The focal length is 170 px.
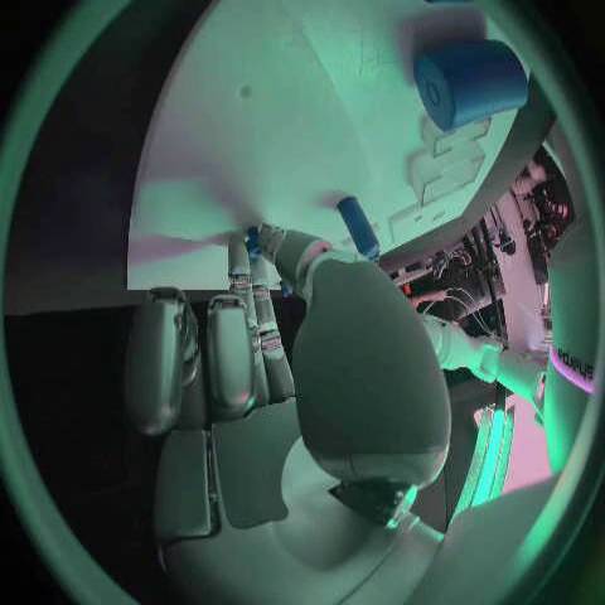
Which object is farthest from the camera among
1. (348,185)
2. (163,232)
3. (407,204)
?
(407,204)

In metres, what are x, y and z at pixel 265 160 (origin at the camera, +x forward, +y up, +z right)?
(0.083, 0.065, -0.019)

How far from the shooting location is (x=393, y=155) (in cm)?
10.0

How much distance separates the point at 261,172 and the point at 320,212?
7.3 cm

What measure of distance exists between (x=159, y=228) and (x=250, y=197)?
2.54 inches

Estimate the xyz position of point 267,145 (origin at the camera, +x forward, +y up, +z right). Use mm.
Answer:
(75, 67, -17)

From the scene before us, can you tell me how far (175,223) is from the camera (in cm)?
9.0

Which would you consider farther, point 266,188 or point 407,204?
point 407,204

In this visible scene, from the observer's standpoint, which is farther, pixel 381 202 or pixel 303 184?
pixel 381 202

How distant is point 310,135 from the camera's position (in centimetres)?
7.6

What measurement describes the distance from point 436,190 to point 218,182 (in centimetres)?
18.4

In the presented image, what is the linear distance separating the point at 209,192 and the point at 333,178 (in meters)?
0.087

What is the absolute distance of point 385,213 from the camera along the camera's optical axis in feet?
0.582

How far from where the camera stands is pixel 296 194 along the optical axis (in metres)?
0.118

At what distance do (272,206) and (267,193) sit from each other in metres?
0.013

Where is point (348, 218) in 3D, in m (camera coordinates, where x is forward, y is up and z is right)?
(0.121, 0.051, 0.038)

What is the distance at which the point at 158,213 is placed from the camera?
7.5 cm

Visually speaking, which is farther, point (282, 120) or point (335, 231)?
point (335, 231)

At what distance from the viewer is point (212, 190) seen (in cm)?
8.5

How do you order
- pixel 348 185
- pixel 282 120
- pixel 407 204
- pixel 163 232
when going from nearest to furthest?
pixel 282 120
pixel 163 232
pixel 348 185
pixel 407 204

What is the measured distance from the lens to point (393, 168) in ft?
0.367

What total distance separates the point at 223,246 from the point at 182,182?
0.071 meters

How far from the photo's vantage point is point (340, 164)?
3.99 inches
